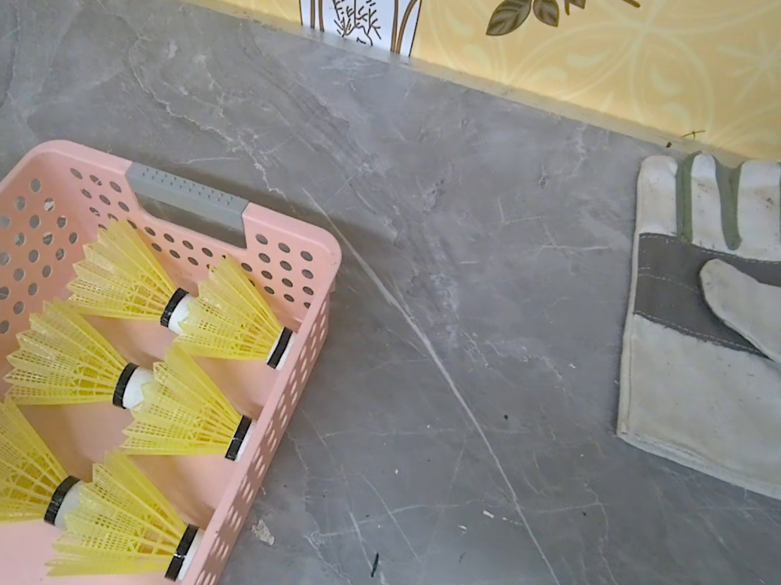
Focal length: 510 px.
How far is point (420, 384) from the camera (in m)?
0.340
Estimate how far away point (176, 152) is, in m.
0.436
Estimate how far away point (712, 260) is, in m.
0.380
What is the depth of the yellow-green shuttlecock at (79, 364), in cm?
29.4
